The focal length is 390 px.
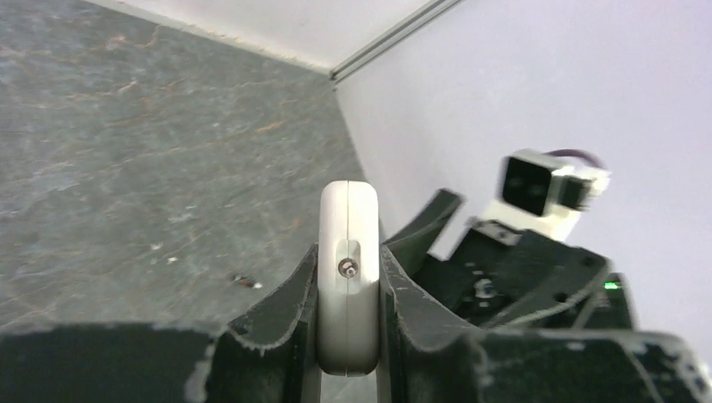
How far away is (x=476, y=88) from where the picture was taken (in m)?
0.801

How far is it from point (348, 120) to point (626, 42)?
1.825ft

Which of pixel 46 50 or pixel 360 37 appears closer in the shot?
pixel 46 50

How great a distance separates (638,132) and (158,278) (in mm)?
775

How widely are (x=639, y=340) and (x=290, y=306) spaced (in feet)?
0.227

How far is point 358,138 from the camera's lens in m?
0.914

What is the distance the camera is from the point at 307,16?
28.80 inches

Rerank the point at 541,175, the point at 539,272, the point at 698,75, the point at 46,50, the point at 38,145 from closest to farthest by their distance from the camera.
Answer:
the point at 539,272, the point at 541,175, the point at 38,145, the point at 46,50, the point at 698,75

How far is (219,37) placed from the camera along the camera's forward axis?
26.14 inches

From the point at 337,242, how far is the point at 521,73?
769 mm

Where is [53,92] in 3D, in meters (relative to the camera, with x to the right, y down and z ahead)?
(-0.335, -0.121, 0.422)

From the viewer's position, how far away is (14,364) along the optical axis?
0.033 meters

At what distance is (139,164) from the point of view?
471mm

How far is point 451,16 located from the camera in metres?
0.818

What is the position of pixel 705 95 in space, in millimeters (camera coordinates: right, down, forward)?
(554, -169, 606)

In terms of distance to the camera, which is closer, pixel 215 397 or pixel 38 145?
pixel 215 397

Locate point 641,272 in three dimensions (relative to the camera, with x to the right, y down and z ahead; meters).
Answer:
(0.502, 0.126, 0.670)

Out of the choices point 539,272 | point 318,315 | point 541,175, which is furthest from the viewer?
point 541,175

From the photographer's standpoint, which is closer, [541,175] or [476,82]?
[541,175]

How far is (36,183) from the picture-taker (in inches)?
14.93

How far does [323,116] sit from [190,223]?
42.7 centimetres

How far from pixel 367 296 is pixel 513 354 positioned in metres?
0.074

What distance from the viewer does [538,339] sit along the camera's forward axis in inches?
1.34
